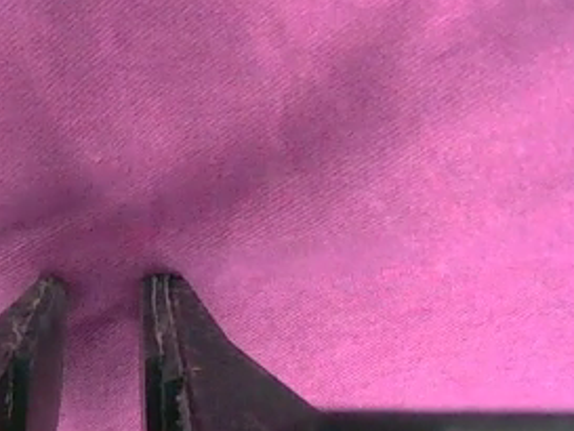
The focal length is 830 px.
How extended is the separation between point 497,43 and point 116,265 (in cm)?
7.2

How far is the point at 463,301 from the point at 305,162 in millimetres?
41

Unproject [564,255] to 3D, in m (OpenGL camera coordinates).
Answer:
(0.047, -0.007, -0.154)

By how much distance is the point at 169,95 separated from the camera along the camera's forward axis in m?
0.130

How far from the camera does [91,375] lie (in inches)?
6.07

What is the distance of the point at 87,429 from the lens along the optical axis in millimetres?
160

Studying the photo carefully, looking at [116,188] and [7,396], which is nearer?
[7,396]

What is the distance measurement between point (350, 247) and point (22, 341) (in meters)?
0.064

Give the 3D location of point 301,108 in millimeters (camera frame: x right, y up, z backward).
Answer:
(2, 17, -134)

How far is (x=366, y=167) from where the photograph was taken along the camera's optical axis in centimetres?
14.1

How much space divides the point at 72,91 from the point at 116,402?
0.209 feet

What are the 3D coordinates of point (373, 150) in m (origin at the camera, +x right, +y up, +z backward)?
(0.014, 0.011, -0.139)

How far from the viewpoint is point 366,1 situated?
0.127m

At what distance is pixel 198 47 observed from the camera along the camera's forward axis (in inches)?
5.00

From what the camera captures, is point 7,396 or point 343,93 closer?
point 7,396

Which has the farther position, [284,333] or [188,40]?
[284,333]

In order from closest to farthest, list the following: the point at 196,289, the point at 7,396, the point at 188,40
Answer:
1. the point at 7,396
2. the point at 188,40
3. the point at 196,289

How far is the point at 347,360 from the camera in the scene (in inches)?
6.29

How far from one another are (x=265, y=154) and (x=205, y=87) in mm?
16

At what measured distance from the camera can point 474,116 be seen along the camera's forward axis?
0.456ft

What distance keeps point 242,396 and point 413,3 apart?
0.069 metres

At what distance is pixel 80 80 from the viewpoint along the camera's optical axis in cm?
12.7

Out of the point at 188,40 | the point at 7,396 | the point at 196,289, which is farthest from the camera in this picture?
the point at 196,289
